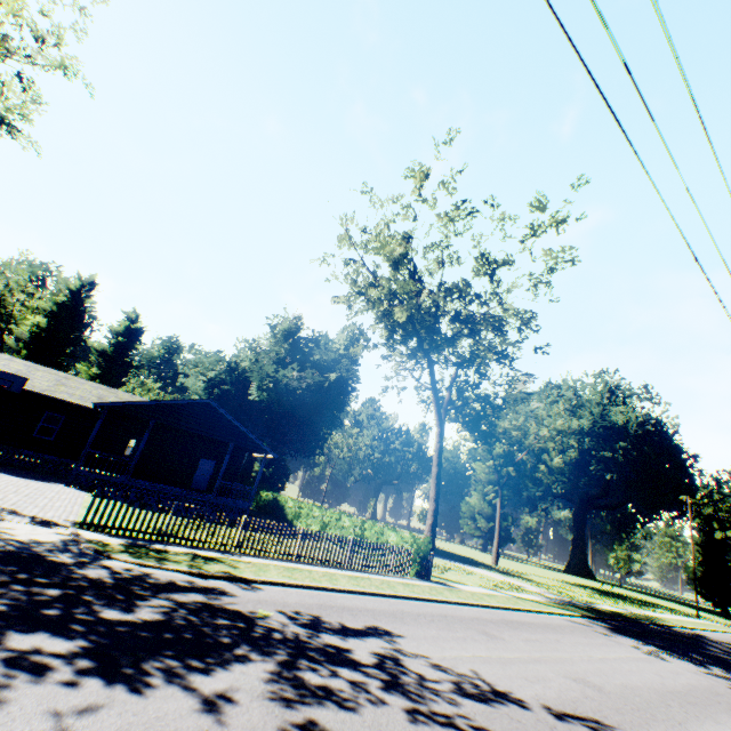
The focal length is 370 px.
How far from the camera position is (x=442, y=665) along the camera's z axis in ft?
24.7

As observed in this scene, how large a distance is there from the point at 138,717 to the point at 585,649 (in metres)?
13.8

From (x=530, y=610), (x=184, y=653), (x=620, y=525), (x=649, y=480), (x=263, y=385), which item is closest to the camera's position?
(x=184, y=653)

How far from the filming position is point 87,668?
14.8 ft

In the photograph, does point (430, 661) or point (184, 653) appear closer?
point (184, 653)

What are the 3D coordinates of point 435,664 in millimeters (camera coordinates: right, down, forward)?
(1439, 6119, 7488)

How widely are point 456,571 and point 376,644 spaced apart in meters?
20.3

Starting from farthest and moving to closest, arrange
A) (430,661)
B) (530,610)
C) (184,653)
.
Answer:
(530,610), (430,661), (184,653)

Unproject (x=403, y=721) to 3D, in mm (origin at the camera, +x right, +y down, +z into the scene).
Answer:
(533, 4955, 5090)

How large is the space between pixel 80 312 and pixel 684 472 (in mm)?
96202

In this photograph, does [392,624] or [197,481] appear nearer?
[392,624]

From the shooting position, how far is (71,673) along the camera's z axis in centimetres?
436

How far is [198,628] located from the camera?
6.41m

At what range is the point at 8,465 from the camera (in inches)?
862

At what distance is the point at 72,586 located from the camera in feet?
22.4

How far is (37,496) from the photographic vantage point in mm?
14789

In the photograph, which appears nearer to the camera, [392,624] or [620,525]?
[392,624]

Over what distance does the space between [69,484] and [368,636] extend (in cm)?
1952

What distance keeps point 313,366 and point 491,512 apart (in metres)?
47.5

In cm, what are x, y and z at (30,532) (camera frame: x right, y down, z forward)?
(-861, 430, 938)

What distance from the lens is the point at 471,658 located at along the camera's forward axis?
27.5 ft

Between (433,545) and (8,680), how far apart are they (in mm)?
19694

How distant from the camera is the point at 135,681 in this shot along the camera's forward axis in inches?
178
